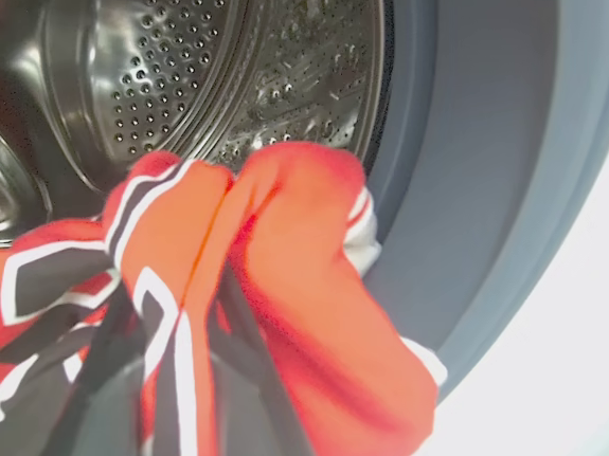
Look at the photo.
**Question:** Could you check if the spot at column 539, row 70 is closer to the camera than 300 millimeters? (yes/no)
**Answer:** yes

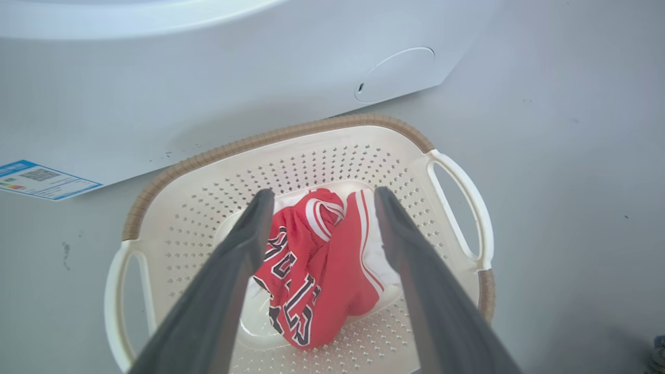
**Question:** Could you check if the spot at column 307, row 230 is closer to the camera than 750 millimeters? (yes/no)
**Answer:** yes

